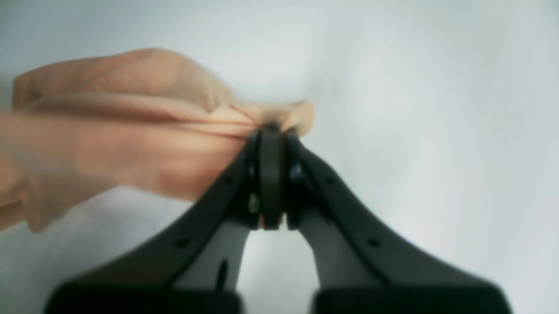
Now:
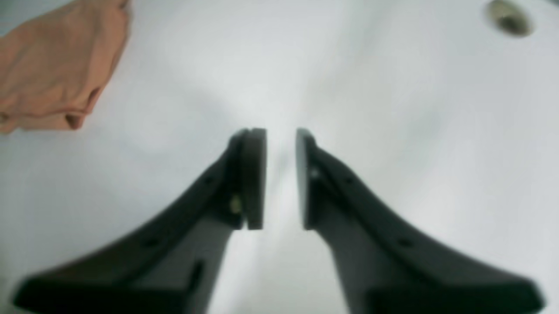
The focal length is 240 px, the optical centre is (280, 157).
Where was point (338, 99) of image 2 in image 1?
[323, 21]
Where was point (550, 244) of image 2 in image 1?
[526, 121]
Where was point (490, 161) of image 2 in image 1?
[465, 59]
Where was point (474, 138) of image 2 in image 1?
[450, 42]
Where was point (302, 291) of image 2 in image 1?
hidden
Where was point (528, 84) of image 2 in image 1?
out of view
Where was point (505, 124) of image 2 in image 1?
[474, 29]
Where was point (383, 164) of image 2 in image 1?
[372, 71]
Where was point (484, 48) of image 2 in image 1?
out of view
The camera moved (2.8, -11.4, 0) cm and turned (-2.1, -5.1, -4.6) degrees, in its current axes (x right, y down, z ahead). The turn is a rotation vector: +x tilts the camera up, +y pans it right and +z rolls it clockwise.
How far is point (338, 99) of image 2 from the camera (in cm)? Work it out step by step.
In image 1: (323, 21)
Lens distortion: small
Without the rotation = (323, 21) rotated by (2.1, 5.1, 4.6) degrees = (358, 11)
Shift in y = 11 - 99 = -88 px
Pixels from centre = 11 - 157 = -146 px
Depth = (focal length · move down - pixels from centre · move ahead) / shift = (240 · (-11.4) - (-146) · 0) / (-88) = (-2736 - 0) / (-88) = -2736 / (-88) = 31.1 cm
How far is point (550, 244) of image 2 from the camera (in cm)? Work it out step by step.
In image 1: (526, 121)
Lens distortion: too large to triangulate
Depth ≈ 23.5 cm
